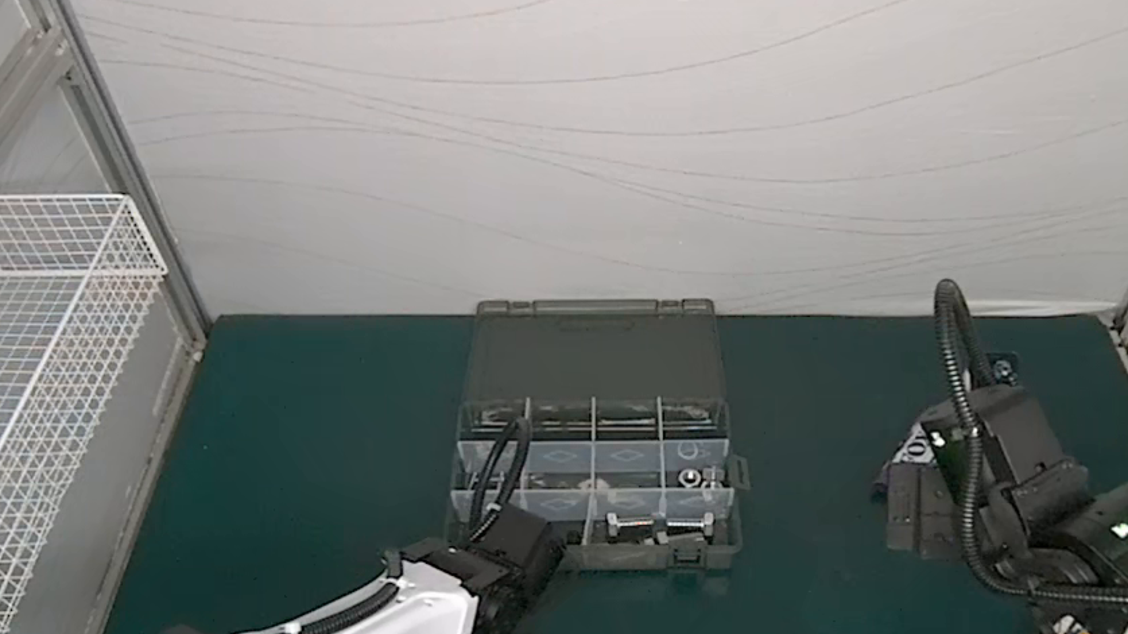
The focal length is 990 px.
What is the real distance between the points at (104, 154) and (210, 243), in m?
0.16
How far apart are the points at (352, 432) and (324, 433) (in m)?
0.03
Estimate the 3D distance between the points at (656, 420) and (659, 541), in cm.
14.1
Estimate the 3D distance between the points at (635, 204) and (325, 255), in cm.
38.3
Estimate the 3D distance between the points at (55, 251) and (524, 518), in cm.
44.8
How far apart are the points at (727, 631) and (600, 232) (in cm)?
48.4
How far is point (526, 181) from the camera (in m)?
1.11
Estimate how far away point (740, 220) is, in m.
1.18
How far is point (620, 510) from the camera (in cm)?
103.7
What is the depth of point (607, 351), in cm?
118.9
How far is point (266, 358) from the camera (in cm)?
121.7
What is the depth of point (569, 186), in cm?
111.5
